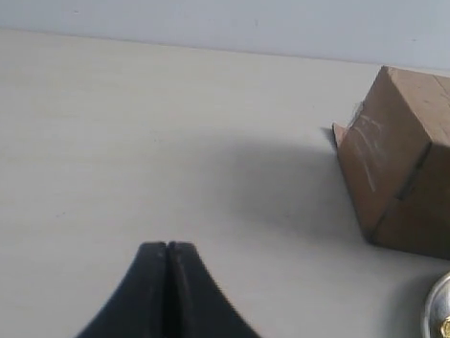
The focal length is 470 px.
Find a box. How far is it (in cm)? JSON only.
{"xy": [413, 168], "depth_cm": 34.9}
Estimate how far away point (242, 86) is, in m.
0.608
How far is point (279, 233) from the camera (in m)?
0.393
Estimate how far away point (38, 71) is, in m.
0.567
